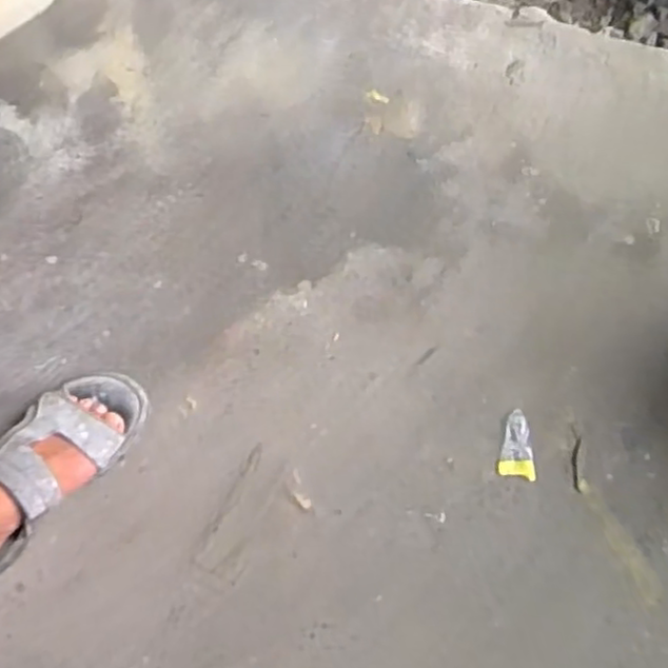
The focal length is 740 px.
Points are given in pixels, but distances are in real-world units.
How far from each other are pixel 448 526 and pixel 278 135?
1.604ft

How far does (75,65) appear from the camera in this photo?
2.912 ft

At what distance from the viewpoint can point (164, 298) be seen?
83.9 cm

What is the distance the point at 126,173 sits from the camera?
0.867 m

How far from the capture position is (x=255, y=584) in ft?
2.533

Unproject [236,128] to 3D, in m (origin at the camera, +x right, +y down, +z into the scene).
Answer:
(-0.117, -0.246, 0.881)

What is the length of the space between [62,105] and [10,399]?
35.7 centimetres

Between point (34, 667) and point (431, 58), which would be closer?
point (34, 667)

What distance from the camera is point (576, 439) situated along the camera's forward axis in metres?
0.793

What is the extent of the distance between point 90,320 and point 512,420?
19.01 inches

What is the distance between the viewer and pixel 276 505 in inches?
31.13

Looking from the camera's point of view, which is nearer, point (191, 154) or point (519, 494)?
point (519, 494)

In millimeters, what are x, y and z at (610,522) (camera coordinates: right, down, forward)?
(292, 198, 779)

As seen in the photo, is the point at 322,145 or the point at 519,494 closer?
the point at 519,494

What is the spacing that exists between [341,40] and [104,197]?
34.4 cm

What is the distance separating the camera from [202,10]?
915 millimetres

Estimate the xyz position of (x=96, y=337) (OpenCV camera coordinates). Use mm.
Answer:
(-269, 4, 835)

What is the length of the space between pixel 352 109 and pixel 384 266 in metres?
0.199

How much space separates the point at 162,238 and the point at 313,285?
183mm

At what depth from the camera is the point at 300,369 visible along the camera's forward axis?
81.9 centimetres

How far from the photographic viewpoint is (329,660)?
752 mm
